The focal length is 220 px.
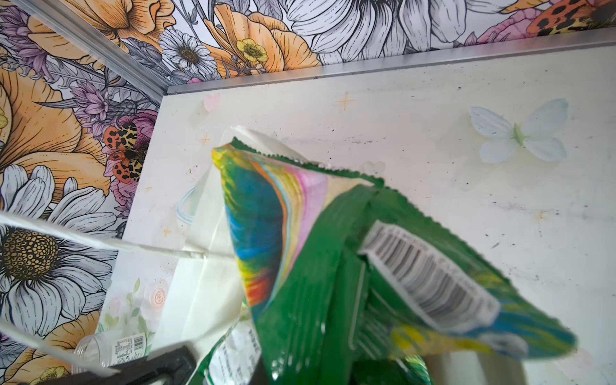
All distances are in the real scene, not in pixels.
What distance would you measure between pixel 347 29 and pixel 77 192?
2.193 feet

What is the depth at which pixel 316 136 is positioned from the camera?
0.401m

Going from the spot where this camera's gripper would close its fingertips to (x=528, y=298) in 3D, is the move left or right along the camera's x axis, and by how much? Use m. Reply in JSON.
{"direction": "right", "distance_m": 0.271}

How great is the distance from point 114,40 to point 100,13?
0.242 feet

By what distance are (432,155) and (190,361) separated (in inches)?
14.30

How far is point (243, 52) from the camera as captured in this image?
0.459 metres

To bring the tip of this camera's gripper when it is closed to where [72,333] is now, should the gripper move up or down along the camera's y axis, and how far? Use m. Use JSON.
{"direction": "down", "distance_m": 0.244}

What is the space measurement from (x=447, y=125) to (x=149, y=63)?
695 millimetres

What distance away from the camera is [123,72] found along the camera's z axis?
554 millimetres

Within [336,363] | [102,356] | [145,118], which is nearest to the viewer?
[336,363]

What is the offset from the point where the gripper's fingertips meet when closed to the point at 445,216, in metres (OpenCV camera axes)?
(0.203, -0.034, 0.209)

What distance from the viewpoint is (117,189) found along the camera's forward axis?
1.899 feet

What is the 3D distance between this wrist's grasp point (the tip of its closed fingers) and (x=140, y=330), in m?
0.548

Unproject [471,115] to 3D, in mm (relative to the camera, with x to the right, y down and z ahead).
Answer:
(249, -121, 316)

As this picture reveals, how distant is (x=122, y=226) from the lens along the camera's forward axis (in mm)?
598

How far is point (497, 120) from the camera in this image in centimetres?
30.3

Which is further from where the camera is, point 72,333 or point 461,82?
point 72,333

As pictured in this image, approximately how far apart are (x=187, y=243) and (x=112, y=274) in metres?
0.655

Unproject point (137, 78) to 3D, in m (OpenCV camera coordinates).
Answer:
(-0.440, -0.316, 0.579)

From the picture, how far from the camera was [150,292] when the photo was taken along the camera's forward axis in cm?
47.6

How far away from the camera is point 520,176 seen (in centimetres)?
28.2

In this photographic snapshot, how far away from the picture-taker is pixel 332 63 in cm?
44.1

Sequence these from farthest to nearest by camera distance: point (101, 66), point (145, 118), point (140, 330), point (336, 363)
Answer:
point (145, 118) → point (101, 66) → point (140, 330) → point (336, 363)

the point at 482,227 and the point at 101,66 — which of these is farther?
the point at 101,66

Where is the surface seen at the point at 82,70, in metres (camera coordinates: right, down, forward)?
(-0.499, -0.286, 0.492)

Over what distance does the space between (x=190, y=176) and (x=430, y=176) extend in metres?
0.486
